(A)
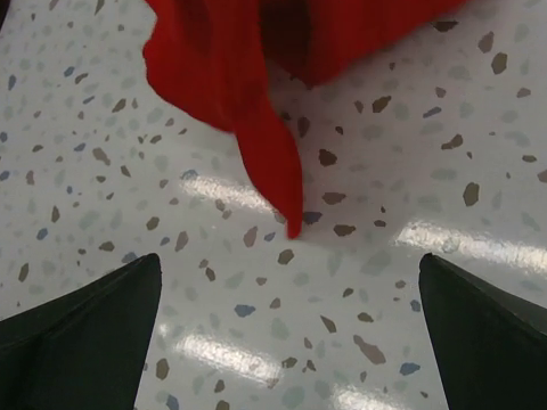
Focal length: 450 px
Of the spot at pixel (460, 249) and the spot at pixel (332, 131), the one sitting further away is the spot at pixel (332, 131).
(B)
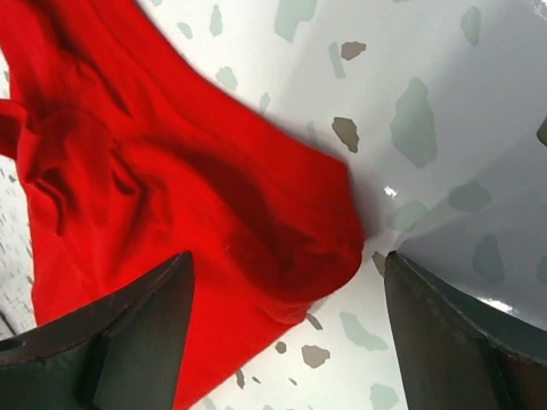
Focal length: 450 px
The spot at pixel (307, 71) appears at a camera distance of 0.14 meters.
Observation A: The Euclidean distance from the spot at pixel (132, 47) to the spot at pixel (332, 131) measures 0.26 meters.
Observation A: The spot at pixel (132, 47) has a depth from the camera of 0.52 meters.
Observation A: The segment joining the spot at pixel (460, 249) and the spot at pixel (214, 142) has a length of 0.25 meters.
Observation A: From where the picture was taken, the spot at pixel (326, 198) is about 0.40 meters away.
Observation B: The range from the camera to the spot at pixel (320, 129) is 0.15 meters.
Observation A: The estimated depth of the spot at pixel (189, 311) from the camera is 0.42 meters.
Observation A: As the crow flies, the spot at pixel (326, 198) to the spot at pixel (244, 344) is 0.15 meters.
